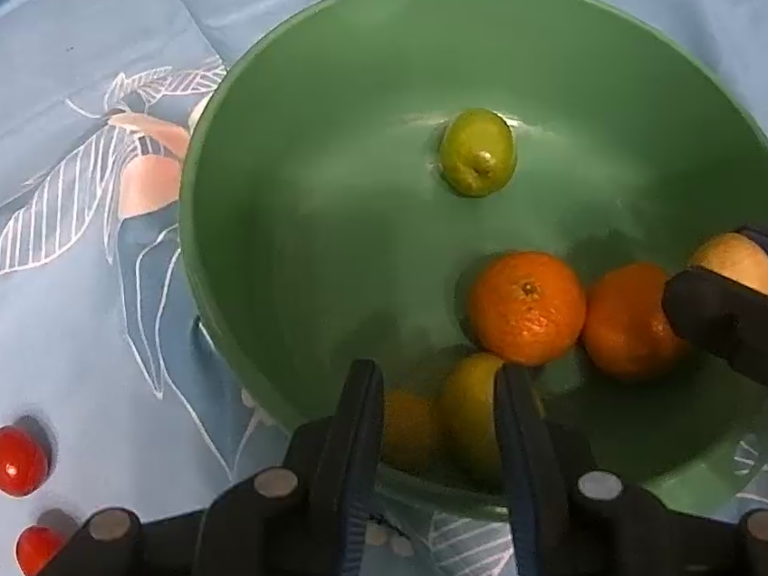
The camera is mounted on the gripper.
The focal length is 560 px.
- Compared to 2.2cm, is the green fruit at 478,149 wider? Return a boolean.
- True
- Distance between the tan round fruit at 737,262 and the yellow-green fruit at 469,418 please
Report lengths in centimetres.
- 9.2cm.
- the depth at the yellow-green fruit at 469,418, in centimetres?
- 16.6cm.
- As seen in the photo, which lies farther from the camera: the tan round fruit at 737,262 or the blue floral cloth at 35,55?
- The blue floral cloth.
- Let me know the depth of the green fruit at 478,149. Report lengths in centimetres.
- 22.7cm.
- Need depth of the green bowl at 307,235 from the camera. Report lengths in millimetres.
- 217mm.
